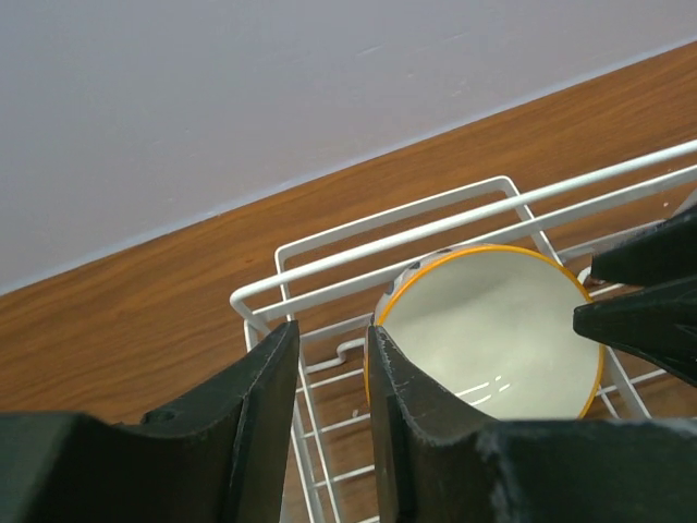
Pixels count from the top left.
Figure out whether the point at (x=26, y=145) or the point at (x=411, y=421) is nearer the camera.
The point at (x=411, y=421).
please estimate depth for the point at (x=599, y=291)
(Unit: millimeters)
Roughly 295 mm.
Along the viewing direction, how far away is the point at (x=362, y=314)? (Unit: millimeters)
Roughly 321 mm.
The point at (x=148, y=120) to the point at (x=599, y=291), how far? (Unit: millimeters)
Roughly 341 mm.
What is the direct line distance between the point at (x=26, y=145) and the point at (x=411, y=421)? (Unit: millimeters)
Roughly 333 mm.
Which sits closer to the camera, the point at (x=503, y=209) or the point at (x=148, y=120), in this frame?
The point at (x=503, y=209).
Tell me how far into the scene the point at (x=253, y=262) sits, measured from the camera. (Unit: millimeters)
Roughly 358 mm.
